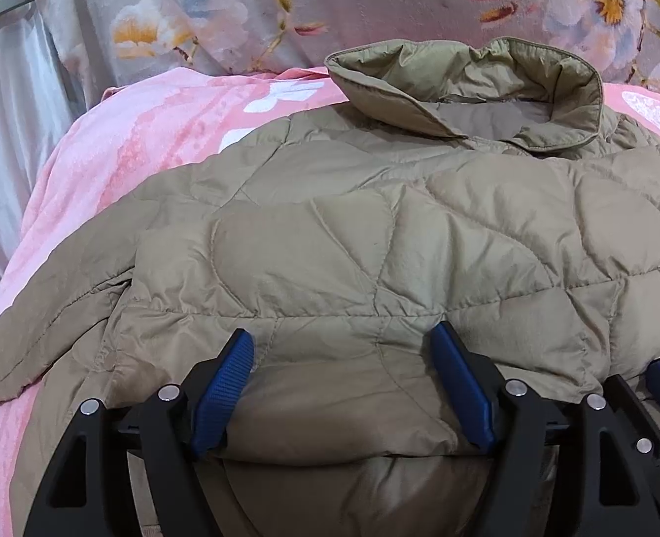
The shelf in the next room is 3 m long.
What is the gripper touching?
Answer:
The gripper fingers are touching the front of a tan quilted jacket.
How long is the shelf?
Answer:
3 m
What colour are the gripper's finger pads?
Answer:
Dark blue
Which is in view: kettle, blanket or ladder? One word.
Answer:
Blanket
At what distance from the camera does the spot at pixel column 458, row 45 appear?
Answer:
About 0.211 metres from the camera.
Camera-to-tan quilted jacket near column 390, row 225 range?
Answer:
Roughly 0.137 metres from the viewpoint.
